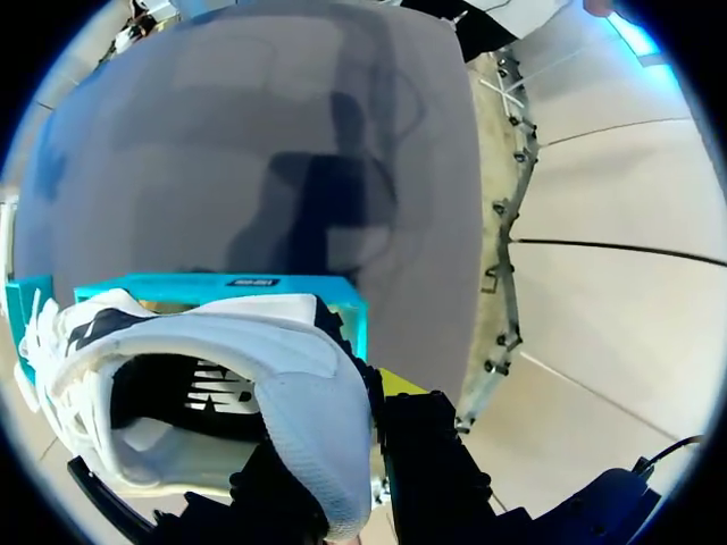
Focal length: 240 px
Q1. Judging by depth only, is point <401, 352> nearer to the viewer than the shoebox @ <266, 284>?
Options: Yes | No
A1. No

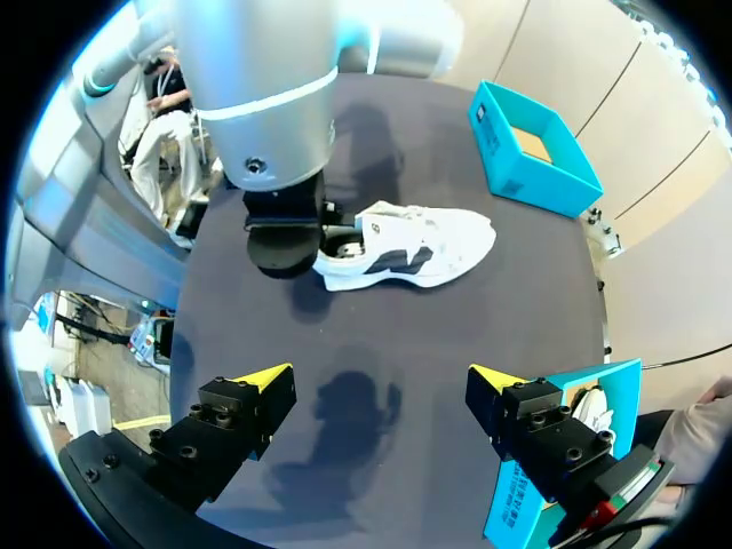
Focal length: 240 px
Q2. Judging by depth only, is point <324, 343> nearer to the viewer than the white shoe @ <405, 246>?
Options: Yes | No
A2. No

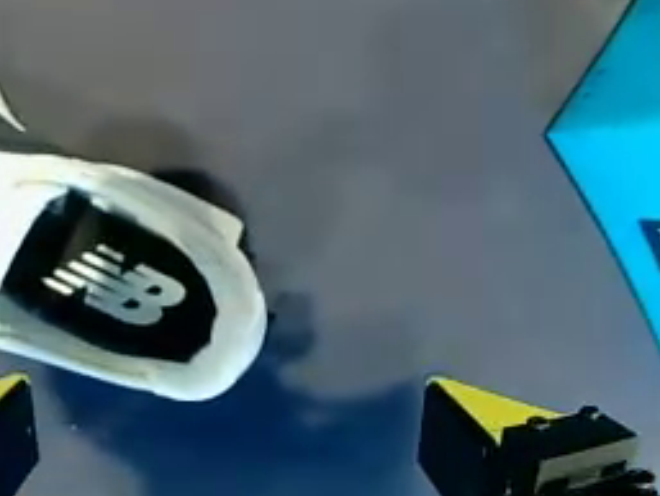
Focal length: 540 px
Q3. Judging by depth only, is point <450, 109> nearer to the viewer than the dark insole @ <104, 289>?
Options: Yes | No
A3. No

